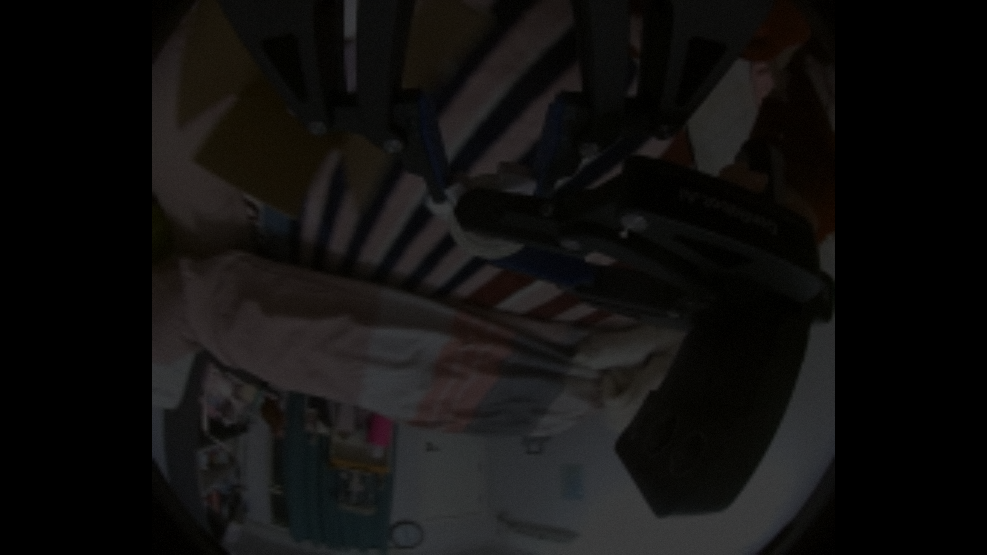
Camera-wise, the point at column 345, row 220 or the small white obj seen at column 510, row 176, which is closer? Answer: The small white obj seen at column 510, row 176 is closer to the camera.
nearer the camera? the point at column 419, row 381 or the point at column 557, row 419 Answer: The point at column 419, row 381.
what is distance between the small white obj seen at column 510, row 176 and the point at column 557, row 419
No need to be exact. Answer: Around 80 centimetres.
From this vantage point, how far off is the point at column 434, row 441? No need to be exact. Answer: I'd say 257 centimetres.
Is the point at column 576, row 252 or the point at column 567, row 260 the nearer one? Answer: It looks like the point at column 576, row 252 is nearer.
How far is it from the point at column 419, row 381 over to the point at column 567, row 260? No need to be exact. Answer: About 52 centimetres, straight-line.
